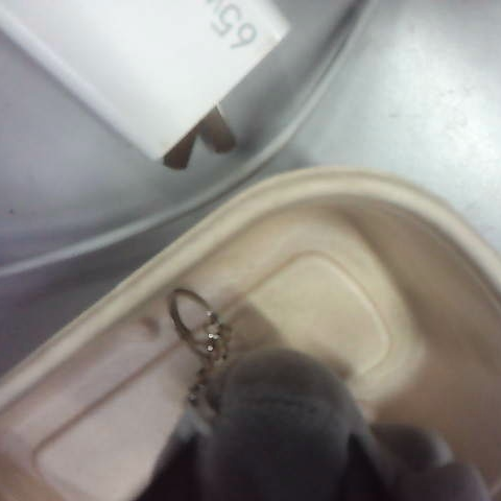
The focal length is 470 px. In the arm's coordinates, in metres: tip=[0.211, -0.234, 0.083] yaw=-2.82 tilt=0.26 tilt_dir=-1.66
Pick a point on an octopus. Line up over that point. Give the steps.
Octopus: pixel (292, 428)
Where the gripper would land: (275, 441)
Error right in the picture ≈ 0.003 m
Error up in the picture ≈ 0.006 m
Picture right, in the arm's axes = (cos(yaw), sin(yaw)) = (cos(-2.82), sin(-2.82)) = (-0.949, -0.316)
Picture up, in the arm's axes = (-sin(yaw), cos(yaw)) = (0.316, -0.949)
Move = error right × picture right + error up × picture up = 0.003 × (-0.949, -0.316) + 0.006 × (0.316, -0.949) = (-0.001, -0.007) m
New position = tip + move = (0.211, -0.234) + (-0.001, -0.007) = (0.210, -0.241) m
Length of the move = √((-0.001)² + (-0.007)²) = 0.007 m
Lined up already (within 0.02 m)? 0.007 < 0.02, so yes
